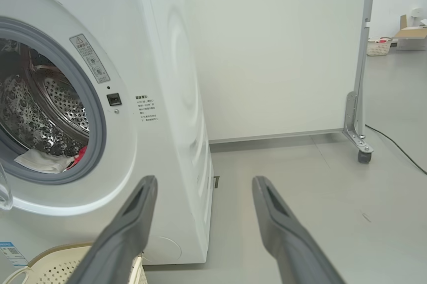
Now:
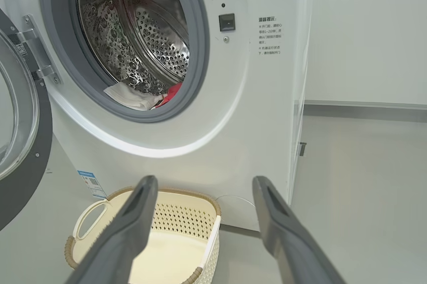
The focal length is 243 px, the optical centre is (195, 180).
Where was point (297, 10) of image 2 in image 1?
[162, 89]
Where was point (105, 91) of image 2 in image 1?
[15, 160]
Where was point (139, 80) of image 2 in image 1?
[54, 142]
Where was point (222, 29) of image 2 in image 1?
[111, 104]
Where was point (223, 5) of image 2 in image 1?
[108, 87]
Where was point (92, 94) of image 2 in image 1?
[2, 165]
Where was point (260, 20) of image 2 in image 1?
[136, 97]
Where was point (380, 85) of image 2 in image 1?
[266, 122]
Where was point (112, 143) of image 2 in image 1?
[29, 207]
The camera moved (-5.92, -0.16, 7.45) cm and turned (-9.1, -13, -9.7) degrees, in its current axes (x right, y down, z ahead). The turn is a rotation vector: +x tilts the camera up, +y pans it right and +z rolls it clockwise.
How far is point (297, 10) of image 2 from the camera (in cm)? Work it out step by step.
Match in image 1: (162, 89)
Lens distortion: small
Without the rotation = (162, 89) rotated by (9.1, 13, 9.7) degrees = (237, 42)
Shift in x = 237 - 297 = -60 px
Pixels from centre = 237 - 195 = 42 px
Depth = (focal length × move right - pixels from centre × move ahead) / shift = (243 × (-5.92) - 42 × 7.45) / (-60) = (-1438.56 - 312.9) / (-60) = -1751.46 / (-60) = 29.2 cm
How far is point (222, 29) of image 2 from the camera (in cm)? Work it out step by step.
Match in image 1: (111, 104)
Lens distortion: small
Without the rotation = (111, 104) rotated by (9.1, 13, 9.7) degrees = (183, 55)
Shift in x = 183 - 222 = -39 px
Pixels from centre = 183 - 195 = -12 px
Depth = (focal length × move right - pixels from centre × move ahead) / shift = (243 × (-5.92) - (-12) × 7.45) / (-39) = (-1438.56 - (-89.4)) / (-39) = -1349.16 / (-39) = 34.6 cm
